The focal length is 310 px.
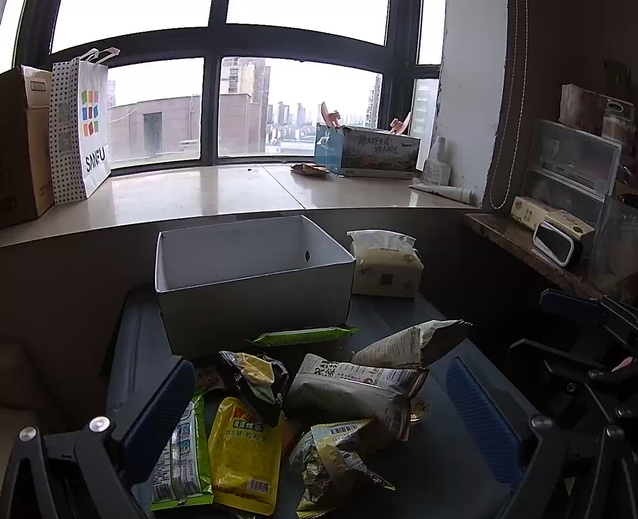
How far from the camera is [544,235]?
594 millimetres

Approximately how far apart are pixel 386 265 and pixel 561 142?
72.8 centimetres

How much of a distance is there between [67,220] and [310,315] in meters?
0.579

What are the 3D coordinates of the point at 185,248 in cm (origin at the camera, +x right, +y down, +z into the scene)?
(-24.7, -2.1, 52.6)

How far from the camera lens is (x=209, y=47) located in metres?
0.811

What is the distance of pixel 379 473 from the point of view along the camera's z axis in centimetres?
27.0

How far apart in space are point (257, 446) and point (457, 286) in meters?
0.837

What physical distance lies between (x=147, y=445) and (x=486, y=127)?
0.972 meters

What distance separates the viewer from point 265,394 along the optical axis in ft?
0.945

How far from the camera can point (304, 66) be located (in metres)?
0.984

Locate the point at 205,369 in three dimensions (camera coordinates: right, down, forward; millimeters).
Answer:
(-153, 146, 369)

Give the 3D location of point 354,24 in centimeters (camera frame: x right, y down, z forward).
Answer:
(13.6, -93.2, 93.4)

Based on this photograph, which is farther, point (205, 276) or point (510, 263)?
point (510, 263)

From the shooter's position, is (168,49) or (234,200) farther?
(168,49)

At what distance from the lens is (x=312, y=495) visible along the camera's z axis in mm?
222

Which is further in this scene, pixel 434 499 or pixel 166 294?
pixel 166 294

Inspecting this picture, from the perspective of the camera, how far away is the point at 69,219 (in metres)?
0.506

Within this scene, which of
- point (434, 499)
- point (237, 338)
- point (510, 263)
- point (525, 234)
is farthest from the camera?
point (510, 263)

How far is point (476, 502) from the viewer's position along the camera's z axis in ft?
0.732

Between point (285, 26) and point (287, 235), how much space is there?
829 millimetres

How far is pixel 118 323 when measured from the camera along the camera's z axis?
0.559m

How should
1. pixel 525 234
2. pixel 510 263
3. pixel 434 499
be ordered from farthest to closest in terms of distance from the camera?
1. pixel 510 263
2. pixel 525 234
3. pixel 434 499

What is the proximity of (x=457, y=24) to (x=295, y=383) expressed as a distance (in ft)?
3.699
